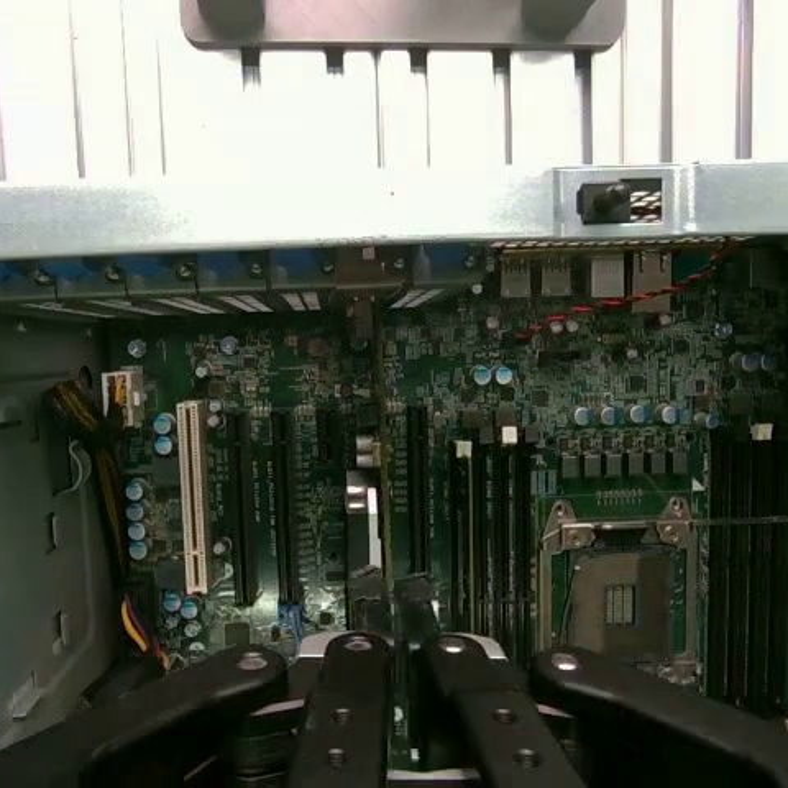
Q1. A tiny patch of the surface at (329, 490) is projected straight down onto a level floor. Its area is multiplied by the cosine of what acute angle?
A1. 5 deg

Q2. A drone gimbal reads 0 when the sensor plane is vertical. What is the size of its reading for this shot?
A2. 84 deg

